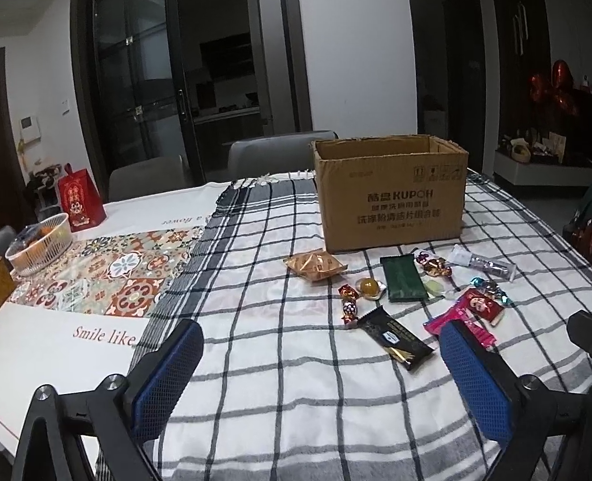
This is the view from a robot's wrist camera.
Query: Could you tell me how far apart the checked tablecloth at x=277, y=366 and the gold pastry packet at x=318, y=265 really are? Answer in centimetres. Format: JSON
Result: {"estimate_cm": 15.0}
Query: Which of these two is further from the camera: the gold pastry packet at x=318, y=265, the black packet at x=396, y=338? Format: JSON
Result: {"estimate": "gold pastry packet"}
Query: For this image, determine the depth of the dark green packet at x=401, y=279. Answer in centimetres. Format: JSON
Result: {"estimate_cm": 36.9}
